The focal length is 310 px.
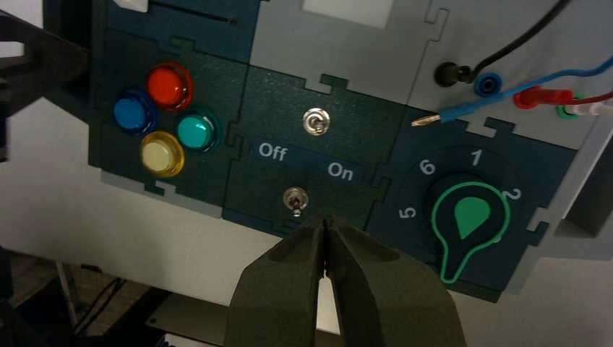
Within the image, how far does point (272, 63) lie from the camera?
0.189 meters

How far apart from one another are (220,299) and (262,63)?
272mm

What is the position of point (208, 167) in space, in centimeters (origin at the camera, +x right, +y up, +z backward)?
(-6.5, 0.6, -21.4)

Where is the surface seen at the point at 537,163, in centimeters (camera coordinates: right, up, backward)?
(13.9, 0.7, -18.0)

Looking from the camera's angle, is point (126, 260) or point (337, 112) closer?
point (337, 112)

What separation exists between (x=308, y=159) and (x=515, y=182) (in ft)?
0.416

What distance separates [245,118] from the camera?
0.200 metres

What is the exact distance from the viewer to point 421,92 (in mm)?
179

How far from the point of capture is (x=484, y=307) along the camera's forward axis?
0.285 metres

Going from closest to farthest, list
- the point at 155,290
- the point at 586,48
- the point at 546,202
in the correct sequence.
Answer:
the point at 586,48 < the point at 546,202 < the point at 155,290

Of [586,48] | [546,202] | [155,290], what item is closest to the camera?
[586,48]

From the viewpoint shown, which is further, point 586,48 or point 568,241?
point 568,241

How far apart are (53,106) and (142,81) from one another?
195 mm

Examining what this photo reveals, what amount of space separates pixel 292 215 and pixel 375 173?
6.3cm

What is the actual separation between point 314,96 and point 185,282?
0.272m

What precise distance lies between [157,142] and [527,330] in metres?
0.357

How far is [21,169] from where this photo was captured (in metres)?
0.347

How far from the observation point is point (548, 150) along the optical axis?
177 millimetres

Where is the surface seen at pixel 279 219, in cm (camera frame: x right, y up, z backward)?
(-1.6, -3.1, -21.6)

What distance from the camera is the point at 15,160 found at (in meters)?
0.345

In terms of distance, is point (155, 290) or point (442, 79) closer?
point (442, 79)

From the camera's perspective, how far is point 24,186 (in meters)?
0.352

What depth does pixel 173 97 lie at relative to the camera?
195 millimetres
